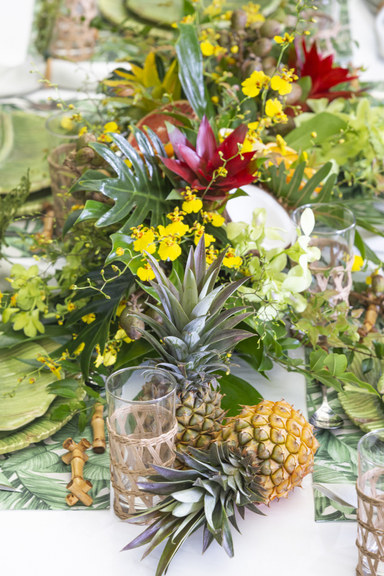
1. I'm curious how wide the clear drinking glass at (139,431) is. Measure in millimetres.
66 mm
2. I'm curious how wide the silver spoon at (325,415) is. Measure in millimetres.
34 mm
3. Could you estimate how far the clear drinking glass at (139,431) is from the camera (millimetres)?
852 mm
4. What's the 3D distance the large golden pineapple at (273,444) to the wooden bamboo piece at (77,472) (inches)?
8.7 in
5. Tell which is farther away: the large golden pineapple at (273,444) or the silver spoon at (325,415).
the silver spoon
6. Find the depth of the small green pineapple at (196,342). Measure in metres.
0.842 m
